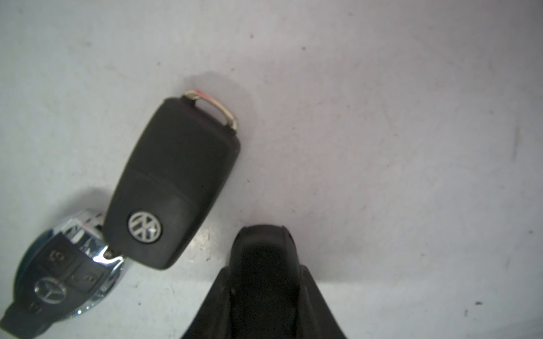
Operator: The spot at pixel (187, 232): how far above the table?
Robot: ~0.6 in
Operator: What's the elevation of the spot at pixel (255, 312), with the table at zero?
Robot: ~1.0 in
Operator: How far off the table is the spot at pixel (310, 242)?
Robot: ~0.0 in
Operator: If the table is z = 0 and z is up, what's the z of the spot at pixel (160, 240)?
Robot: ~0.6 in
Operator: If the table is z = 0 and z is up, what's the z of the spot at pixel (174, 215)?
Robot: ~0.6 in
